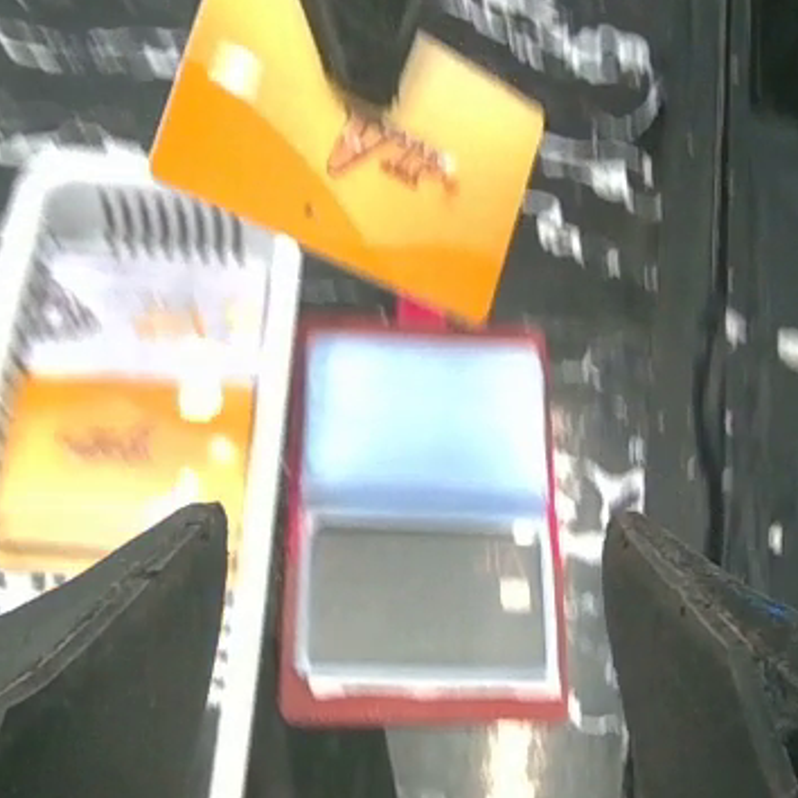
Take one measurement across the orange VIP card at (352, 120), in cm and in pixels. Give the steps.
True size ≈ 7.9 cm
Edge pixels: (189, 44), (519, 199)
Size in the image = √((519 - 189)² + (199 - 44)²) = 365 px
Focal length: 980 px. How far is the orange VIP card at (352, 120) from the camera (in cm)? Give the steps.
Distance = focal length × true size / size in the image = 980 × 7.9 / 365 = 21.2 cm
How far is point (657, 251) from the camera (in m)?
0.436
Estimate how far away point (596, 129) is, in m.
0.460
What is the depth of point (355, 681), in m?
0.338
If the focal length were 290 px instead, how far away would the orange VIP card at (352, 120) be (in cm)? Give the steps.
Distance = focal length × true size / size in the image = 290 × 7.9 / 365 = 6.3 cm
